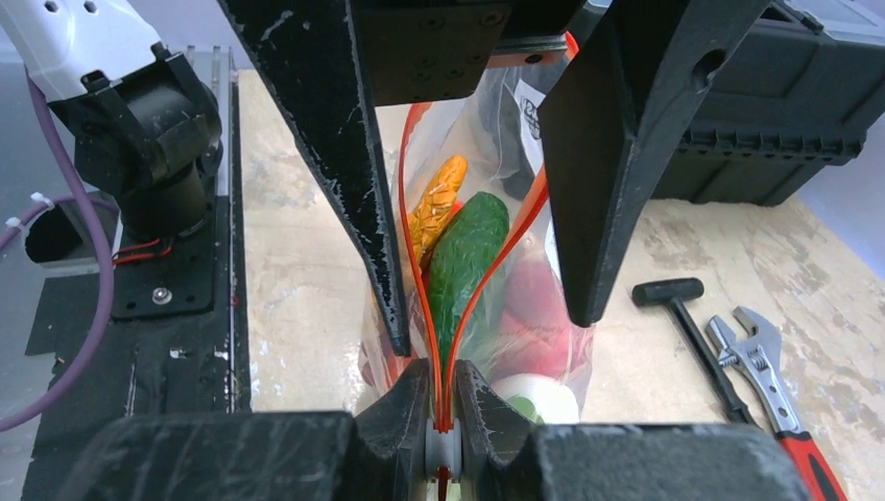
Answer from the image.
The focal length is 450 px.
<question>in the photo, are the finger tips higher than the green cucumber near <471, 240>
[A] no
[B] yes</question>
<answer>A</answer>
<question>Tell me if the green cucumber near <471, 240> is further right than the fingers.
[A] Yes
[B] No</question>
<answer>A</answer>
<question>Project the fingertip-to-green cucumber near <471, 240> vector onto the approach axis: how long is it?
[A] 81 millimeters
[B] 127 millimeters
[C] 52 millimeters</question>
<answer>C</answer>
